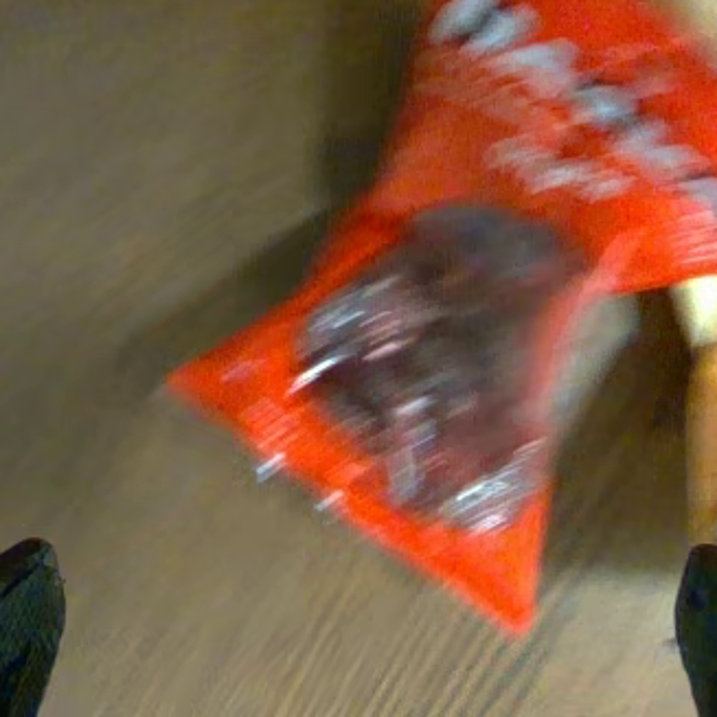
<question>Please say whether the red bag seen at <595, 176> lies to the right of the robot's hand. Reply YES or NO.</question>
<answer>YES</answer>
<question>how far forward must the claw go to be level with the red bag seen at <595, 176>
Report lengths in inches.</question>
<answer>3.9 in</answer>
